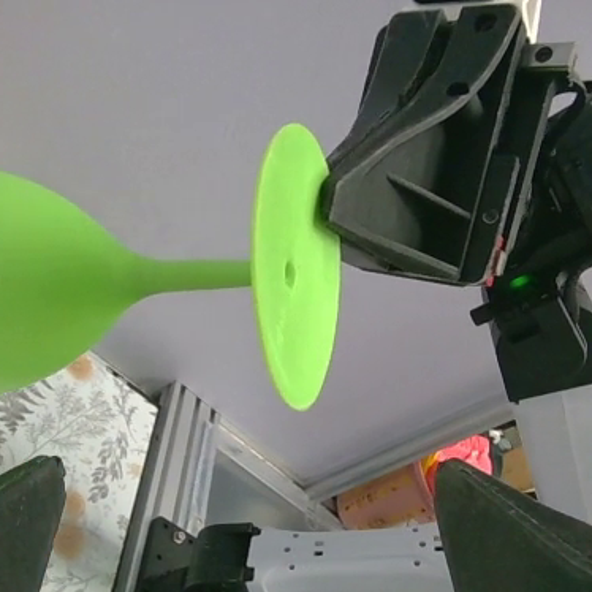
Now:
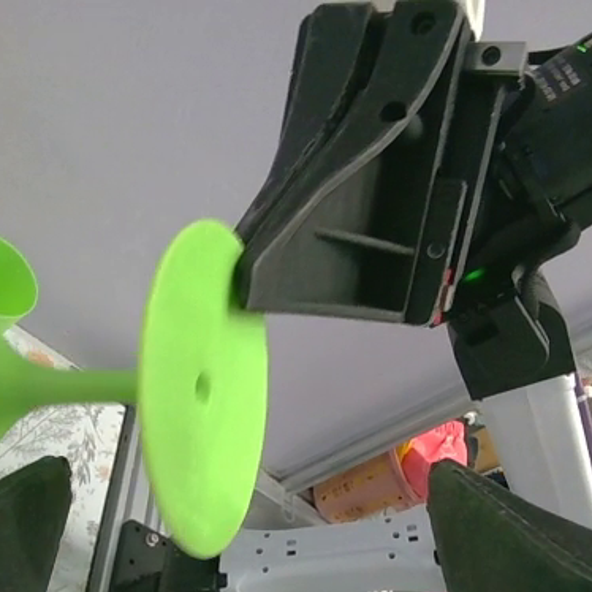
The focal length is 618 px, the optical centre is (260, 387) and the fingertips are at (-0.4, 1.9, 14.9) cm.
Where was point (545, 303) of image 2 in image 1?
[585, 309]
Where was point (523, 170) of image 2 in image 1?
[572, 181]
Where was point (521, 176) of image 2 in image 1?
[570, 187]
